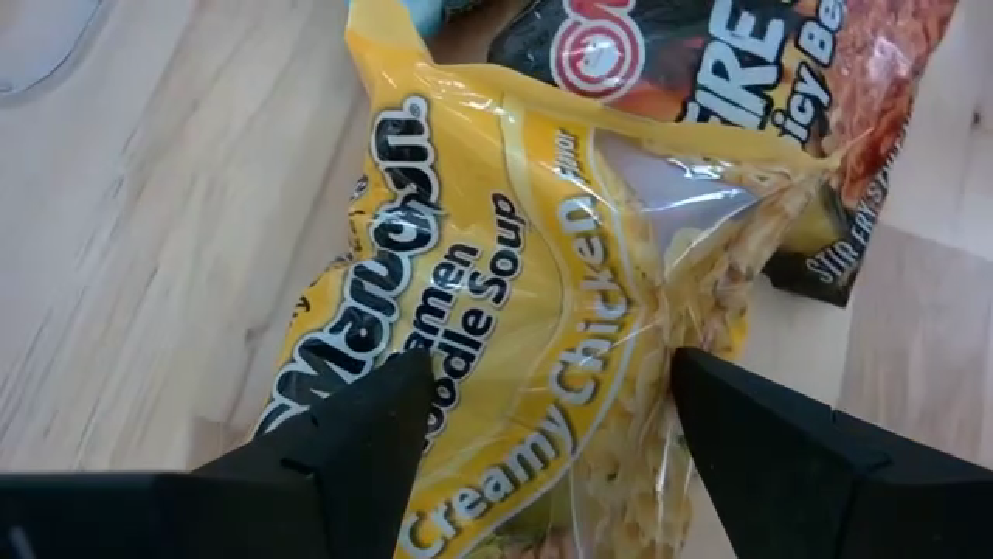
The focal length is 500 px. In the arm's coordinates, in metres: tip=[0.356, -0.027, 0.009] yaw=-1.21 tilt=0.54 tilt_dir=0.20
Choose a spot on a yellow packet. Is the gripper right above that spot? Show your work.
Yellow packet: pixel (464, 311)
Spot straight below the gripper: (547, 370)
Error right in the image ≈ -0.018 m
Error up in the image ≈ 0.011 m
Image right, in the arm's axes = (cos(yaw), sin(yaw)) = (cos(-1.21), sin(-1.21)) = (0.353, -0.936)
Image up, in the arm's axes = (-sin(yaw), cos(yaw)) = (0.936, 0.353)
Move = error right × image right + error up × image up = -0.018 × (0.353, -0.936) + 0.011 × (0.936, 0.353) = (0.004, 0.021) m
Goal = tip + move = (0.356, -0.027) + (0.004, 0.021) = (0.360, -0.006) m
Length of the move = √(0.004² + 0.021²) = 0.021 m
Lined up (within 0.02 m)? 0.021 ≥ 0.02, so no
